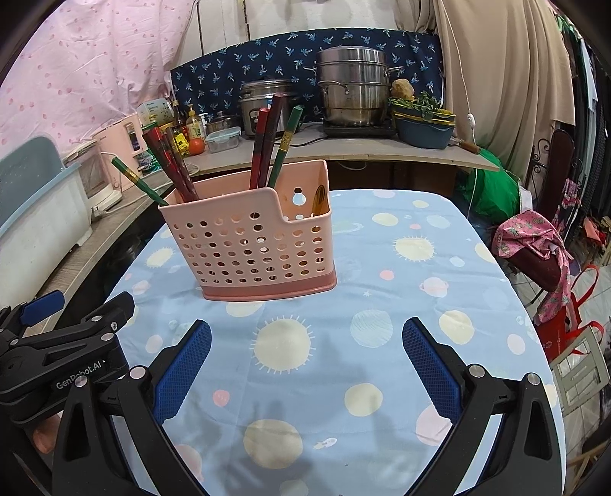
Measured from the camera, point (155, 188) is 51.6 centimetres away.
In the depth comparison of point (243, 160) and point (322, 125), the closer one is point (243, 160).
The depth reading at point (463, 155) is 65.0 centimetres.
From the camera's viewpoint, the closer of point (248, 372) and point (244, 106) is point (248, 372).
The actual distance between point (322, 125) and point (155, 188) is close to 84.1 centimetres.
